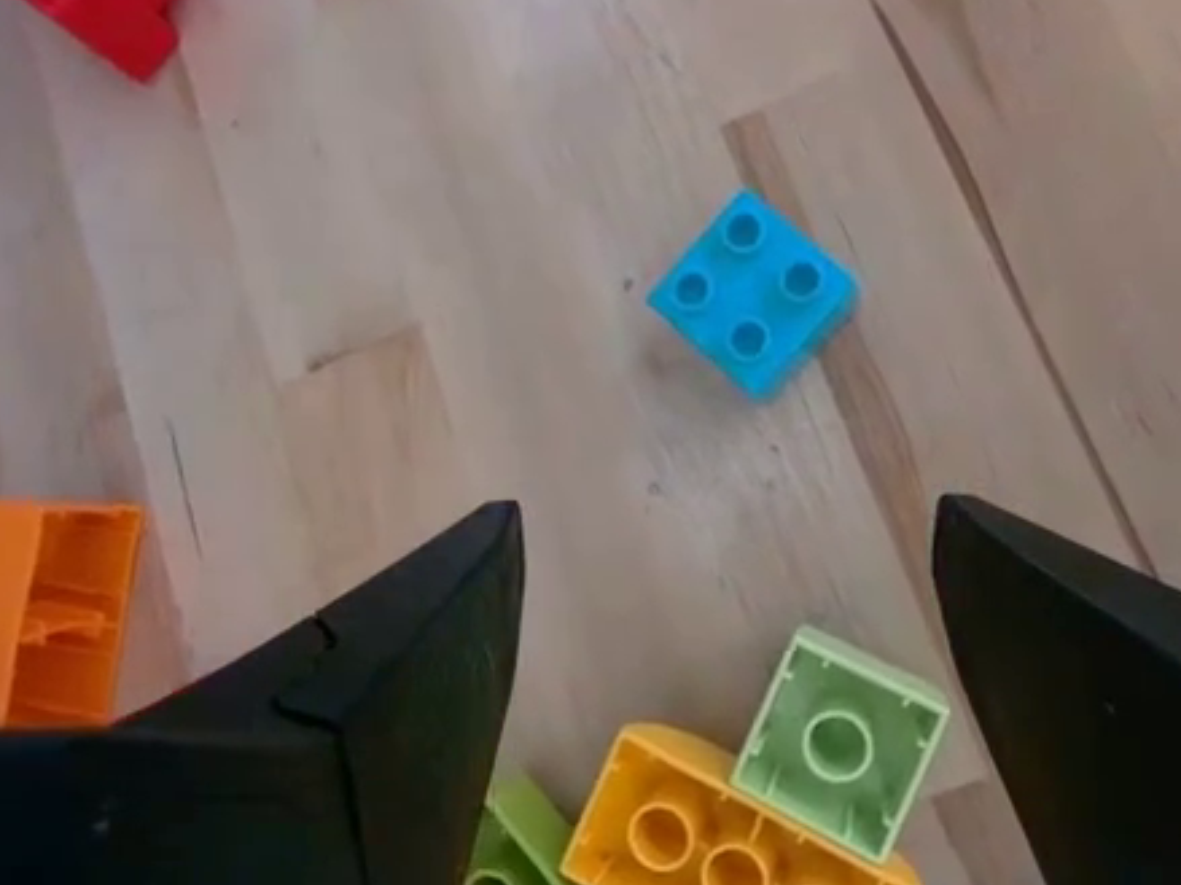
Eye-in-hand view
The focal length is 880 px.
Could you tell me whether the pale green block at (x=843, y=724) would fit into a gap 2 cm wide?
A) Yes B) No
B) No
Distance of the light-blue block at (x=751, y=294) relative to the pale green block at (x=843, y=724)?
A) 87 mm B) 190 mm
A) 87 mm
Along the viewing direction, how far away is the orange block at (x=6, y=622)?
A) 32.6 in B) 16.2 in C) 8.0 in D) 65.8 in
C) 8.0 in
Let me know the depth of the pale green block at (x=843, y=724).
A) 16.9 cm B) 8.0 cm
A) 16.9 cm
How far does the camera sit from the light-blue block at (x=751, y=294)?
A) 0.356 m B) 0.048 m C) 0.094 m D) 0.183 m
D) 0.183 m
